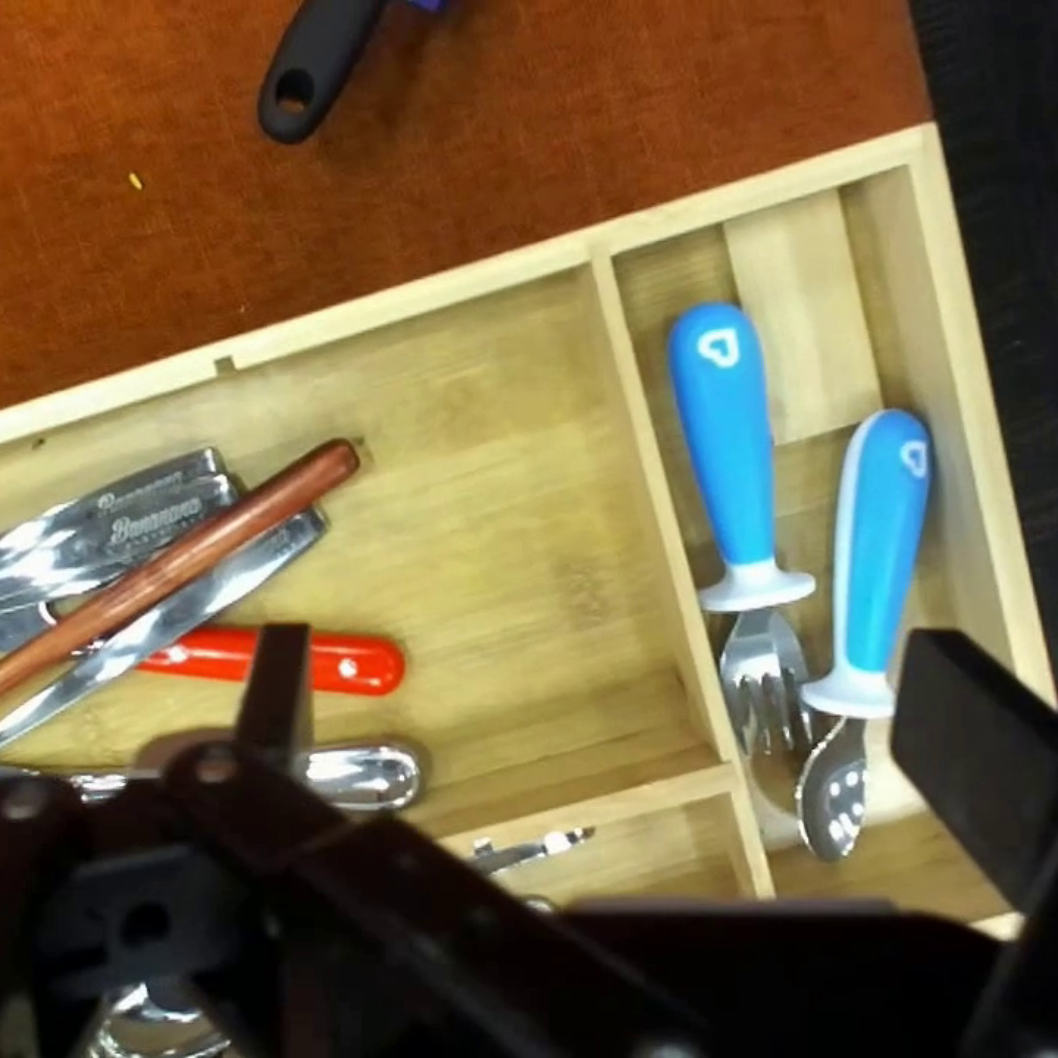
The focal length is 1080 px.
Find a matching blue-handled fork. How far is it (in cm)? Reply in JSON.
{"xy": [726, 428], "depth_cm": 29.8}
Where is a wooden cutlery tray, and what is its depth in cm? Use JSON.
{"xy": [410, 303], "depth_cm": 28.1}
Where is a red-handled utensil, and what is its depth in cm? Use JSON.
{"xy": [351, 666], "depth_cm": 33.3}
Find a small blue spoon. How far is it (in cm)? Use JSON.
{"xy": [880, 575], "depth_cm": 30.5}
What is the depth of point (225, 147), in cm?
42.5
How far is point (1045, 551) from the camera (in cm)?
95.6
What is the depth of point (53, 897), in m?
0.097
